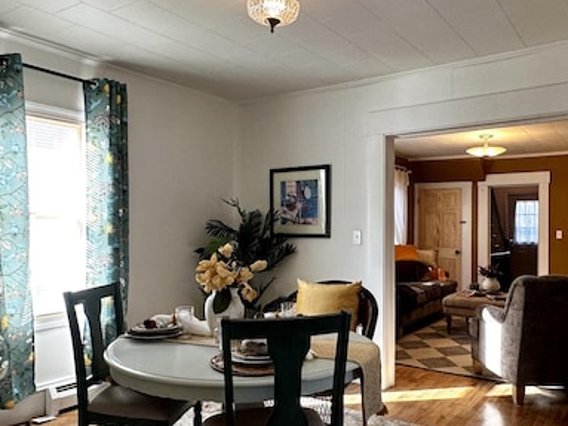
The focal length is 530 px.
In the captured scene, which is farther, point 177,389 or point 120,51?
point 120,51

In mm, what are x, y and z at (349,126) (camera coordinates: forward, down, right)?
(4557, -722, 559)

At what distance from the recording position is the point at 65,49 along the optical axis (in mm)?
3810

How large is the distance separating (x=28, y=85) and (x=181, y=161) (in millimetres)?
1374

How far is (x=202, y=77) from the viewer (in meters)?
4.45

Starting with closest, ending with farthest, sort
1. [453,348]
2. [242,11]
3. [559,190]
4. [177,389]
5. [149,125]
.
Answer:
[177,389] → [242,11] → [149,125] → [453,348] → [559,190]

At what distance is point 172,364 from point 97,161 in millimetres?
2284

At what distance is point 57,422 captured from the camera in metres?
3.45

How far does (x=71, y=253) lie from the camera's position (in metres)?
3.88

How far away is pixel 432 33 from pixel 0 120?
2.72 meters

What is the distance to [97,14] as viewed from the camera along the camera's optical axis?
3185mm

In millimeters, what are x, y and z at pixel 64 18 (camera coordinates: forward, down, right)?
(3272, -1137, -1296)

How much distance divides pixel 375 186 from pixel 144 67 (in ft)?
6.67

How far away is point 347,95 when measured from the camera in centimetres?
457

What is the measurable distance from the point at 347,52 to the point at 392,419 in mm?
2544

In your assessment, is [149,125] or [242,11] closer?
[242,11]

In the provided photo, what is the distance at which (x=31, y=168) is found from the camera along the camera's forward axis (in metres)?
3.68

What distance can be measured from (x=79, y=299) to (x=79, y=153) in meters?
1.78

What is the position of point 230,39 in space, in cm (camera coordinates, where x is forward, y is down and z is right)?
(358, -113, -35)

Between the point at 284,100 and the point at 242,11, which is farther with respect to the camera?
the point at 284,100

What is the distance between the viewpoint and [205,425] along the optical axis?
2.10 metres

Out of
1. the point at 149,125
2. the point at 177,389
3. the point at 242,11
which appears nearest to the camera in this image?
the point at 177,389

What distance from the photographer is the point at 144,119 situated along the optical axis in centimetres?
438
